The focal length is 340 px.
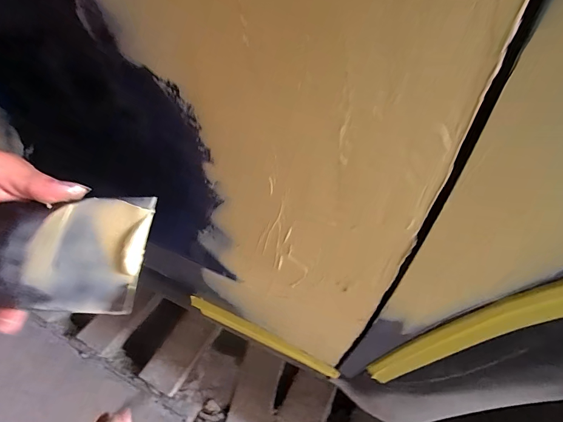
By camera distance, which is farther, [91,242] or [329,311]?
[329,311]

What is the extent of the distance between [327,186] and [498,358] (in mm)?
203

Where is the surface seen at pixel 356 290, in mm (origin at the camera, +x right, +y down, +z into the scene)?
(73, 77, 335)

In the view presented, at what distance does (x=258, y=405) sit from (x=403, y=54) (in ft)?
2.983

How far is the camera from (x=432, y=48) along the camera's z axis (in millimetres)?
188

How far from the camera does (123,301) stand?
0.688 ft

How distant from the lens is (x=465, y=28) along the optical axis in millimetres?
179

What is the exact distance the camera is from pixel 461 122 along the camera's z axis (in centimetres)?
20.4

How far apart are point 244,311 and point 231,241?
0.161 m

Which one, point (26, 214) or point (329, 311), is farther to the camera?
point (329, 311)

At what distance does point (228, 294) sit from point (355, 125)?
12.08 inches

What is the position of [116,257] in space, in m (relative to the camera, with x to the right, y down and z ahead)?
(-0.103, 0.029, 0.212)

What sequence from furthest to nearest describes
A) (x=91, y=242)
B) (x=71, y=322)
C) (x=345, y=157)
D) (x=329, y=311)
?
(x=71, y=322) > (x=329, y=311) > (x=345, y=157) > (x=91, y=242)

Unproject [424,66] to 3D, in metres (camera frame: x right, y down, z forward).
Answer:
(0.080, -0.081, 0.194)

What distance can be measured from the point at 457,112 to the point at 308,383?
88.5cm

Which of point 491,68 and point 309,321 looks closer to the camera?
point 491,68

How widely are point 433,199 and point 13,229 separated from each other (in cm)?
29.0

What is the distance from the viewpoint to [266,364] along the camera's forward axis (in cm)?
94.9

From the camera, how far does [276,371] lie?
0.937m

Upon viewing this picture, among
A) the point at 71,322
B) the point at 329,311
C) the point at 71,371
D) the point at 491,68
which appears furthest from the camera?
the point at 71,322

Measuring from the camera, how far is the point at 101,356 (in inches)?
35.53

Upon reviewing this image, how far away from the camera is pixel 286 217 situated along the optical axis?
1.043ft

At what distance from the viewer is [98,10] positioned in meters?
0.264
